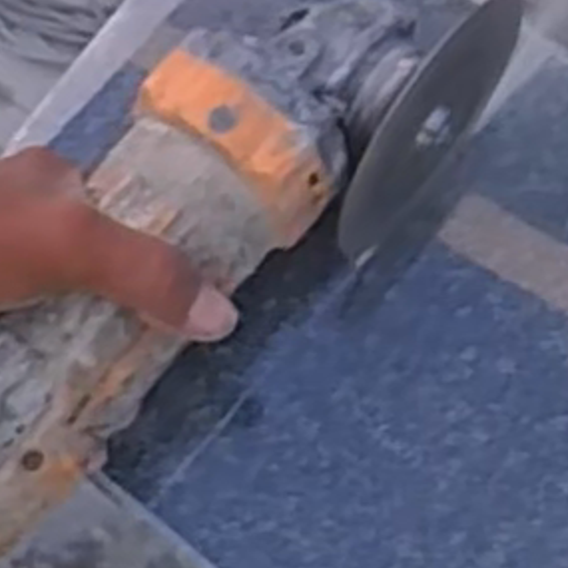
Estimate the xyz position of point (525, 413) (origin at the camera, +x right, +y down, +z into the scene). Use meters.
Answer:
(0.089, 0.048, 0.498)

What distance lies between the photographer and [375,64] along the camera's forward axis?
1.548 feet

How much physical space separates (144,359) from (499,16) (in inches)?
6.69

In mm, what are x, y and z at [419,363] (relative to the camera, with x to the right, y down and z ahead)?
(51, 30, 507)

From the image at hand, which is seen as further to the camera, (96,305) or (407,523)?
(407,523)

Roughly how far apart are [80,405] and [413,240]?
6.12 inches

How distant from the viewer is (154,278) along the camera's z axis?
0.42 metres

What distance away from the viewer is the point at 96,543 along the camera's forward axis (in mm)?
1218

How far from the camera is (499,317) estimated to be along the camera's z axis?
51.1 cm

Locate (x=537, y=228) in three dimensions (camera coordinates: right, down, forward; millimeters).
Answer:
(98, -22, 520)

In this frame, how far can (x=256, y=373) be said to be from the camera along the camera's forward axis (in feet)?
1.67

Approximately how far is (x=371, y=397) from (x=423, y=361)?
0.02 meters

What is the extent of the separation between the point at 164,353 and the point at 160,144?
71 millimetres

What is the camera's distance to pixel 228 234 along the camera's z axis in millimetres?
452

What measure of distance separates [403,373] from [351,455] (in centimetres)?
3.7

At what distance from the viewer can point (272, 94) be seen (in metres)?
0.46

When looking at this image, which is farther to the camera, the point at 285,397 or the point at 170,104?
the point at 285,397

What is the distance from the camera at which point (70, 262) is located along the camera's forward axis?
1.376 feet

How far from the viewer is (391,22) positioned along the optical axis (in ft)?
1.56

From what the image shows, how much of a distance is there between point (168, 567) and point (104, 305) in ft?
2.65
